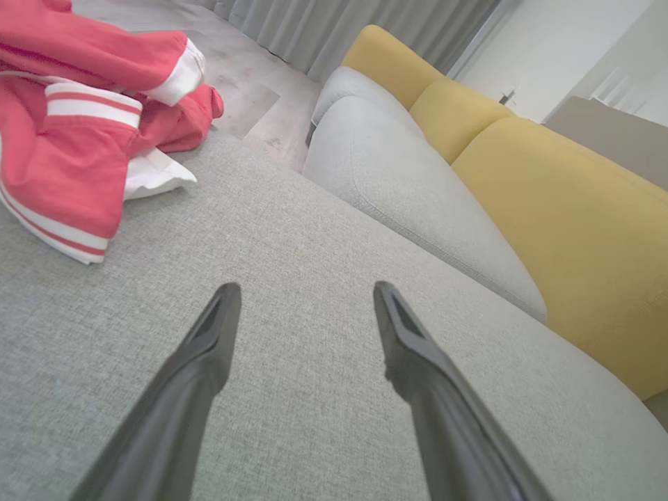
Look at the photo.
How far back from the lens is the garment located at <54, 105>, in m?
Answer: approximately 0.154 m
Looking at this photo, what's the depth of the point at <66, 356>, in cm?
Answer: approximately 12.5 cm
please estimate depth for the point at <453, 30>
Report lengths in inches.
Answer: approximately 129.0 in
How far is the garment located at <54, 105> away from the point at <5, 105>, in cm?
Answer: approximately 3.6 cm
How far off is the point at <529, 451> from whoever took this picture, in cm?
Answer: approximately 24.9 cm
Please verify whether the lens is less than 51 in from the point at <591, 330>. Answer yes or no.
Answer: yes
